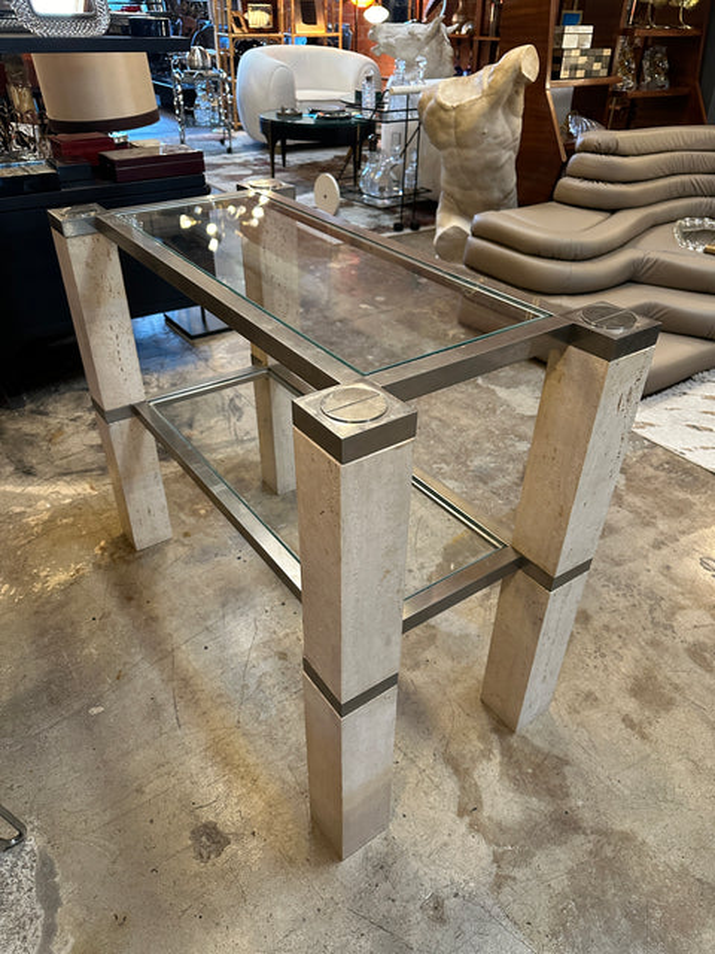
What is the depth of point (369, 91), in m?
4.867
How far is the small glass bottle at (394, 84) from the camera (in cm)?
451.2
